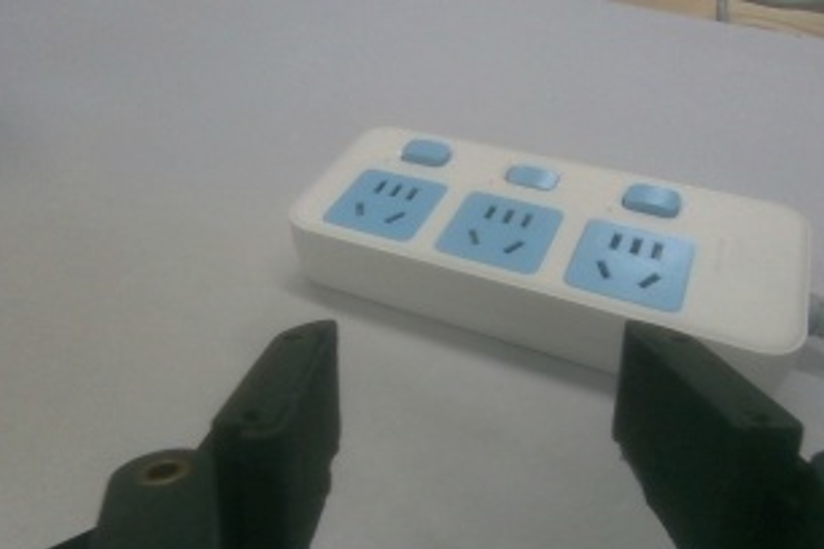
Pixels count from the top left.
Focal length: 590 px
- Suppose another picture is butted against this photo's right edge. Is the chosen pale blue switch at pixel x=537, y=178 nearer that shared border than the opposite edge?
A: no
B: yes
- B
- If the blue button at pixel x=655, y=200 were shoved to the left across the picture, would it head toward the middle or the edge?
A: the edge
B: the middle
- B
